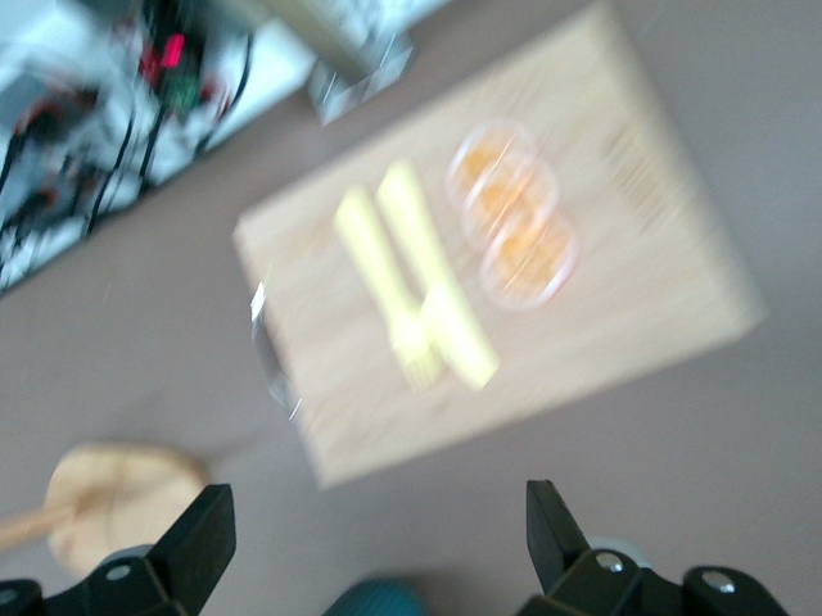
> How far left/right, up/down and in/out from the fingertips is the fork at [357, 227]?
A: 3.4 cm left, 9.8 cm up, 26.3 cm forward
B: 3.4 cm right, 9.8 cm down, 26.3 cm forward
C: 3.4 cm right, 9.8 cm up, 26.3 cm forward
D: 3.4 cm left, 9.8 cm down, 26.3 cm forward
A
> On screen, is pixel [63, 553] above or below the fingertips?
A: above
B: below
B
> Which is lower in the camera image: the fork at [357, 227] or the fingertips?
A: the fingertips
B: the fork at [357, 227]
A
